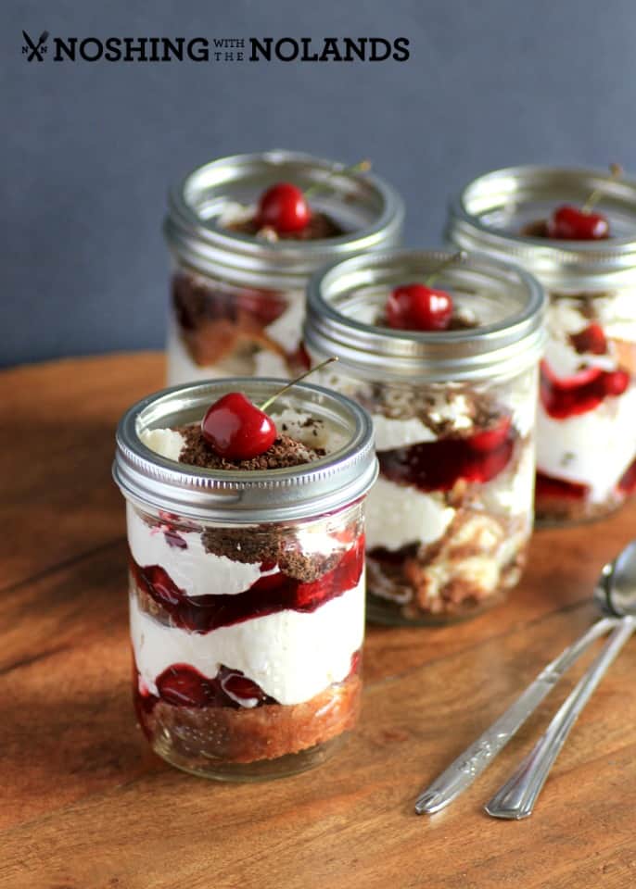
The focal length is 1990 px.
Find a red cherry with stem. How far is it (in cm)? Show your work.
Pixel: (243, 423)
Edge pixels: (210, 445), (337, 359)
Span in the image = √((337 − 210)² + (445 − 359)²) = 153 px
Actual span ≈ 5.2 cm
Distance from the camera = focal length × actual span ÷ span in the image = 1990 × 5.2 ÷ 153 = 67.6 cm
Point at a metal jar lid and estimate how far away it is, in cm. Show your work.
Pixel: (245, 485)
Edge pixels: (115, 457), (376, 461)
Span in the image = √((376 − 115)² + (461 − 457)²) = 261 px
Actual span ≈ 8.8 cm
Distance from the camera = focal length × actual span ÷ span in the image = 1990 × 8.8 ÷ 261 = 67.1 cm
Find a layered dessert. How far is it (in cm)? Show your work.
Pixel: (437, 448)
Edge pixels: (406, 256), (459, 618)
Span in the image = √((459 − 406)² + (618 − 256)²) = 366 px
Actual span ≈ 14.5 cm
Distance from the camera = focal length × actual span ÷ span in the image = 1990 × 14.5 ÷ 366 = 78.8 cm
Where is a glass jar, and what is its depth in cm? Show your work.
Pixel: (245, 584)
Edge pixels: (245, 381), (245, 779)
Span in the image = 779 − 381 = 398 px
Actual span ≈ 13.6 cm
Distance from the camera = focal length × actual span ÷ span in the image = 1990 × 13.6 ÷ 398 = 68.0 cm
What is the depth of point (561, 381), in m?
0.866
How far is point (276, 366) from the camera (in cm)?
87.1
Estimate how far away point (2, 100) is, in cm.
97.1
